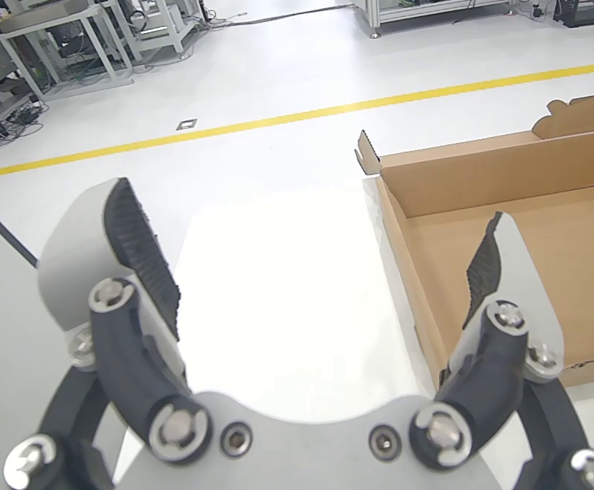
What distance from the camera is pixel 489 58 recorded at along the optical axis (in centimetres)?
202.8

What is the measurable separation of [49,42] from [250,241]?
4158mm

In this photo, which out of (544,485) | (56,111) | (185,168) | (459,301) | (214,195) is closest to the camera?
(544,485)

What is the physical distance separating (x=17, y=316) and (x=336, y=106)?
1861mm

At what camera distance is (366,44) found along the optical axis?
252.6 centimetres

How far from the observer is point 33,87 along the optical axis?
9.898ft

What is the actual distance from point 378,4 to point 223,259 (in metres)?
2.89

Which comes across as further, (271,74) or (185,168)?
(271,74)

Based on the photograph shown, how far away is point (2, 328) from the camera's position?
0.48m

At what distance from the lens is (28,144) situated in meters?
2.52

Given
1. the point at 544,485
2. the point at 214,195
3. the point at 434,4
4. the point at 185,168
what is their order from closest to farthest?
the point at 544,485, the point at 214,195, the point at 185,168, the point at 434,4

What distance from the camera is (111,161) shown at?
2077 millimetres

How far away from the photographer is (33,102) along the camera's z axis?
3085 mm

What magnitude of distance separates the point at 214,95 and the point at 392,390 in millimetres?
2546

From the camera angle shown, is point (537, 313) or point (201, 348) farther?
point (201, 348)

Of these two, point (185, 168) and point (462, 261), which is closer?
point (462, 261)

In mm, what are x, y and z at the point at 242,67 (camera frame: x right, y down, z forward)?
(-447, -1445, 2698)

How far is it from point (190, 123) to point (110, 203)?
2.35 m

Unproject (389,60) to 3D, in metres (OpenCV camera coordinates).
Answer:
(0.643, -1.277, 2.261)

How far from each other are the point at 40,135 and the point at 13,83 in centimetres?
117.5

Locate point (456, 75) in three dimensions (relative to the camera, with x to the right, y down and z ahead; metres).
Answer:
(0.977, -1.024, 1.972)

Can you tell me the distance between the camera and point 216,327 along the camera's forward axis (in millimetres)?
360

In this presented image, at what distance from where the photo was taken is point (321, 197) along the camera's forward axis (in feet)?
1.51
